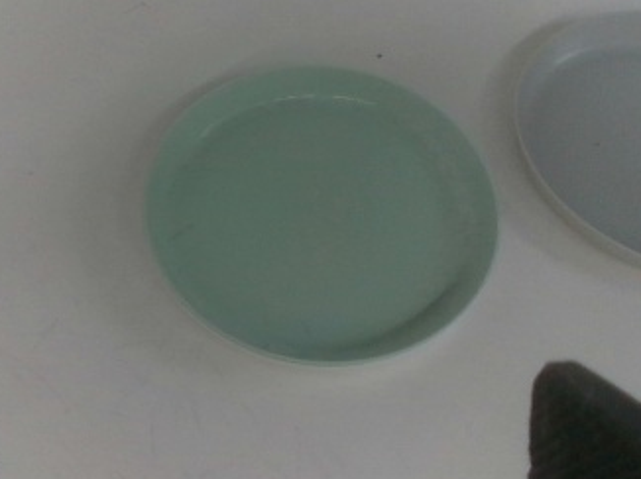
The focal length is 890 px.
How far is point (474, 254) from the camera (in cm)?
44.8
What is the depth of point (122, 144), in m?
0.50
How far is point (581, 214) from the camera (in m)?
0.47
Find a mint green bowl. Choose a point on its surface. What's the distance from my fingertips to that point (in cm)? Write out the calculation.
Where the fingertips would meet: pixel (275, 428), depth ≈ 11.9 cm
Mint green bowl: pixel (323, 201), depth ≈ 47.1 cm
Ahead = object depth - fingertip depth = 47.1 - 11.9 = 35.2 cm
Right of the fingertips ≈ 3.6 cm
Down from the fingertips ≈ -3.6 cm
Total distance = √(ahead² + right² + down²) = √(35.2² + 3.6² + (-3.6)²) = 35.6 cm
